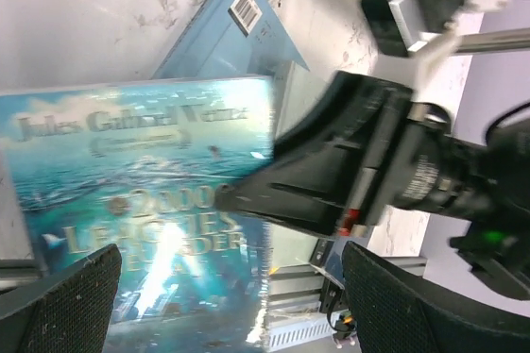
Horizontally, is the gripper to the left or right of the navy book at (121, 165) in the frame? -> right
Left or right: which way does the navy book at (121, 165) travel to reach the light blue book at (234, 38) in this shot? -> right
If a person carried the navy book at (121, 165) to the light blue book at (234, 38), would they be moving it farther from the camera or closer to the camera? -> farther
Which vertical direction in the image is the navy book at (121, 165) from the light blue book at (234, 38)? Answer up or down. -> down
